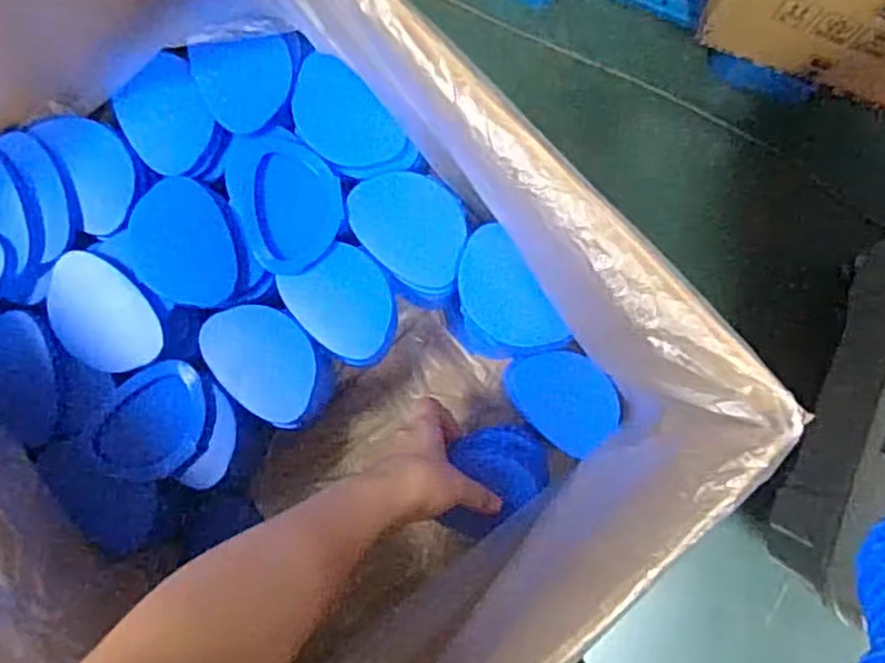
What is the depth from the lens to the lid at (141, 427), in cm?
53.3
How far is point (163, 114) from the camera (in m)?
0.55
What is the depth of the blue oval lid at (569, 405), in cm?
60.8
